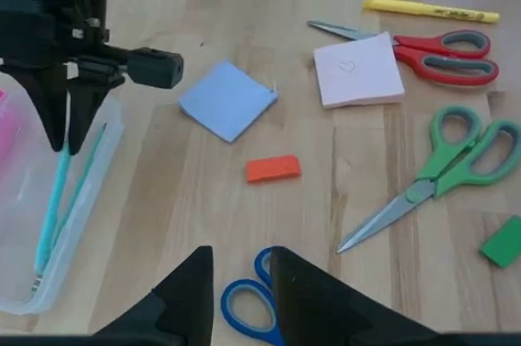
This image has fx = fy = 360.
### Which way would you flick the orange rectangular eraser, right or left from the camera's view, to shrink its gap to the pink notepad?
right

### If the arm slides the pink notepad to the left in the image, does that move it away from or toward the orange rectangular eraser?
toward

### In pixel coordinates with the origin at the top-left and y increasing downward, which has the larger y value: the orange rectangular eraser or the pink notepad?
the orange rectangular eraser

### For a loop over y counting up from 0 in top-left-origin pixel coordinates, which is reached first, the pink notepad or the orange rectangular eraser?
the pink notepad

